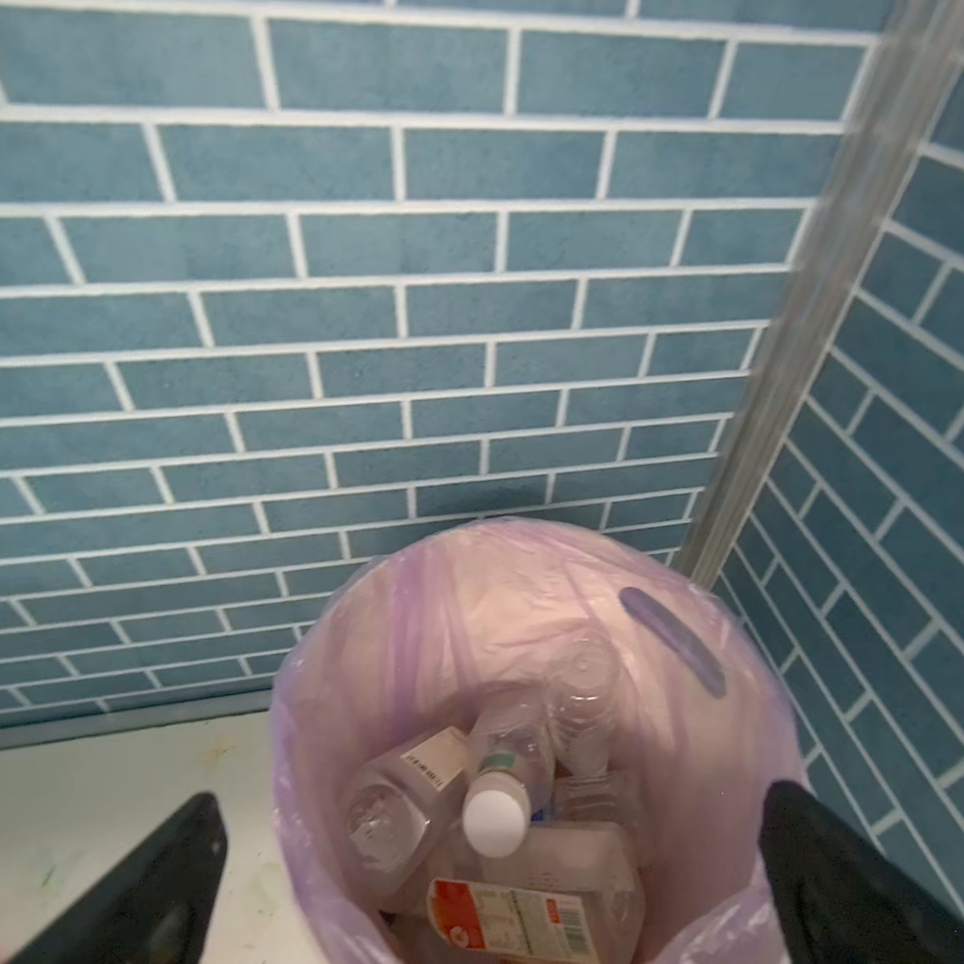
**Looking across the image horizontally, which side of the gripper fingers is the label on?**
Right

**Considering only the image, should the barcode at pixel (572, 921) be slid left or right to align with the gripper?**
Left

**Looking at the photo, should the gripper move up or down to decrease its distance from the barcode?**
Down

